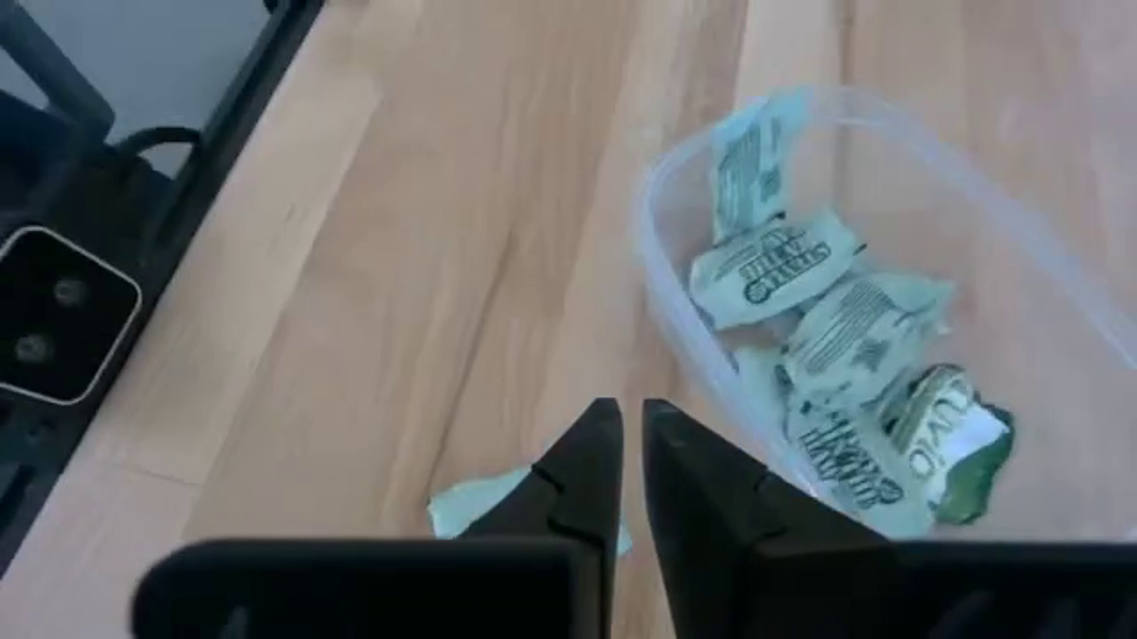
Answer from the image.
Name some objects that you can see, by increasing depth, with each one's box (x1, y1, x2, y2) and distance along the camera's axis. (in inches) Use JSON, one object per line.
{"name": "dark green white wrapper", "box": [885, 364, 1014, 524], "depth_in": 6.7}
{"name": "light green packet", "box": [783, 273, 954, 410], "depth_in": 7.0}
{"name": "light green packet", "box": [711, 89, 808, 245], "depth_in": 7.2}
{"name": "clear plastic container", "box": [636, 89, 1137, 541], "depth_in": 7.5}
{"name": "light green packet", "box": [689, 209, 863, 330], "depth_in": 7.6}

